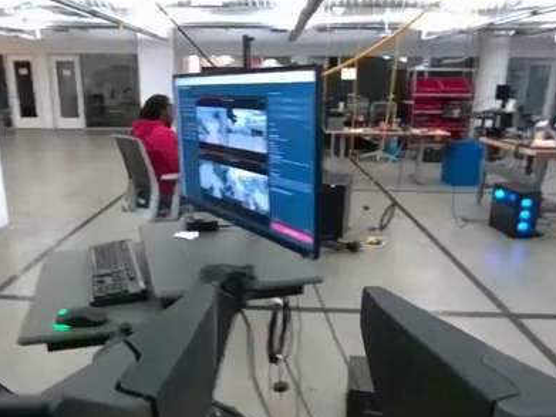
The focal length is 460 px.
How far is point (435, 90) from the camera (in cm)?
599.5
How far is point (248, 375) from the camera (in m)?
2.402
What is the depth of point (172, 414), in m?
0.066
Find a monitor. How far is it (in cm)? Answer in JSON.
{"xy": [248, 110], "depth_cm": 115.6}
